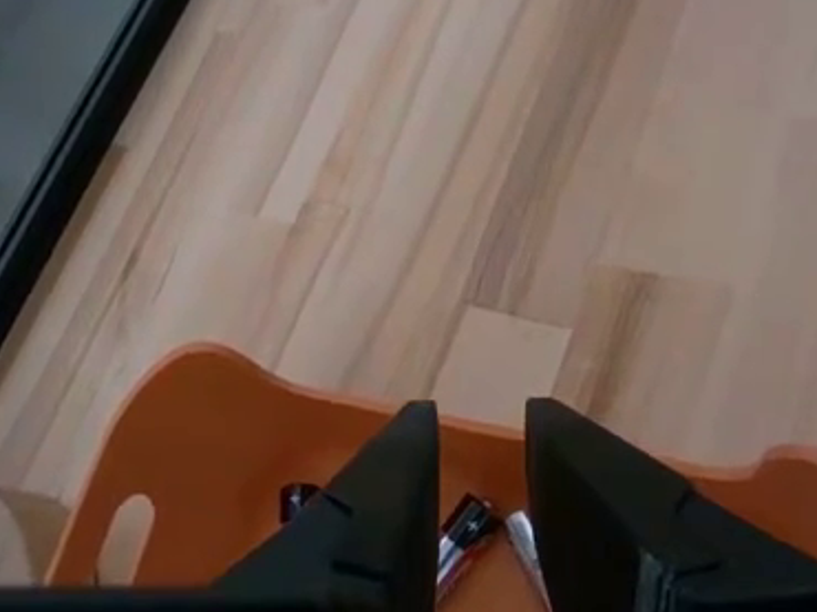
Prompt: Suppose a fan blew on the orange tray located at (206, 436) from the side that faces away from the centre of the picture. Which way would it get pushed, left or right?
Response: right

Prompt: Should the operator aim the camera further left or right to push the orange tray located at (206, 436) out of the frame sooner?
Response: right

